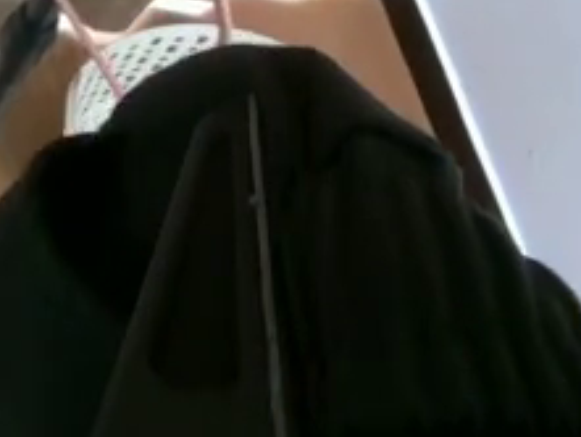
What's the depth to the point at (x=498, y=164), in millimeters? approx. 1678 mm
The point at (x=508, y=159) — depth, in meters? approx. 1.649 m
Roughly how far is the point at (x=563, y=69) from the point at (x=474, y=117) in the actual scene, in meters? approx. 0.235 m
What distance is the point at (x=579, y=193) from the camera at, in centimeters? approx. 154.5 cm
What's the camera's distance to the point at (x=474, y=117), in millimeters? approx. 1688 mm
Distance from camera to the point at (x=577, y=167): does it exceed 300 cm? no
